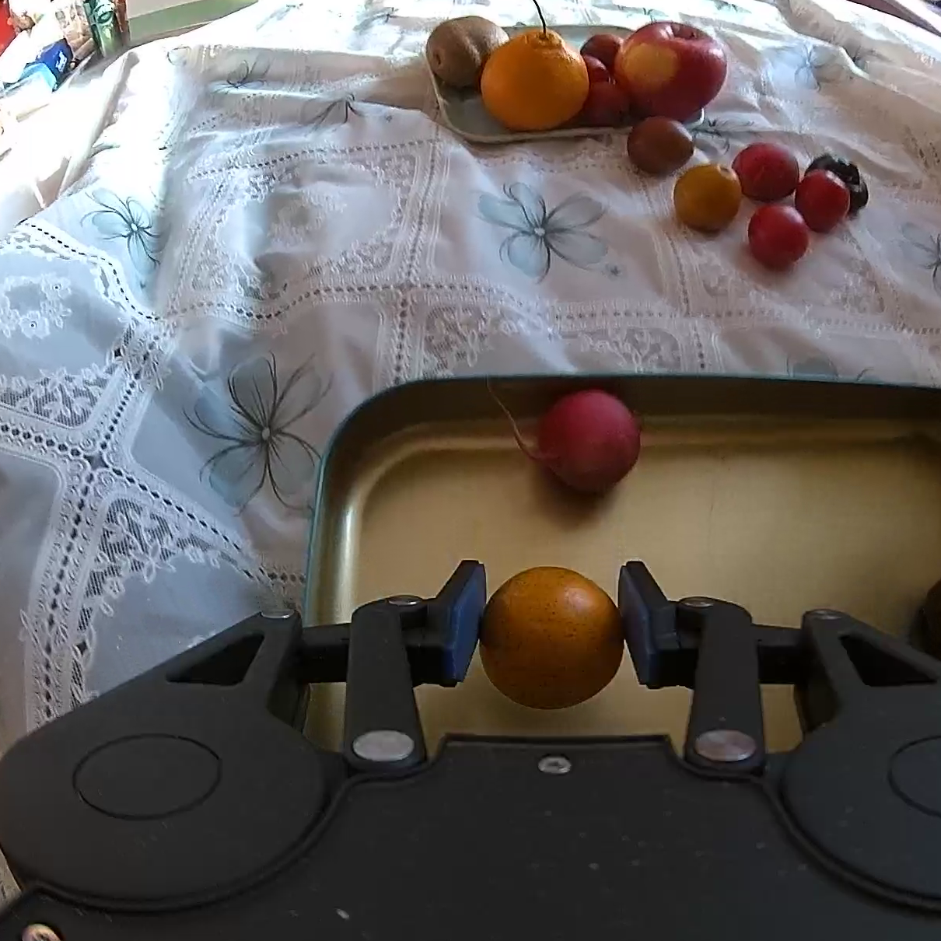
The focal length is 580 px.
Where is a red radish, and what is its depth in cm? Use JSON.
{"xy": [589, 438], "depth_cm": 20.1}
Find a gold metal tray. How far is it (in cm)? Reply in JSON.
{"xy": [784, 507], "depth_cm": 22.7}
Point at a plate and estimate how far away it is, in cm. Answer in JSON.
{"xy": [473, 124], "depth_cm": 33.6}
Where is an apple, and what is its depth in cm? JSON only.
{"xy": [671, 70], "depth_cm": 31.5}
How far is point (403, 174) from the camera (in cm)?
29.4
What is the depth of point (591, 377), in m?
0.210
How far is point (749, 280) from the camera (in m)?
0.280
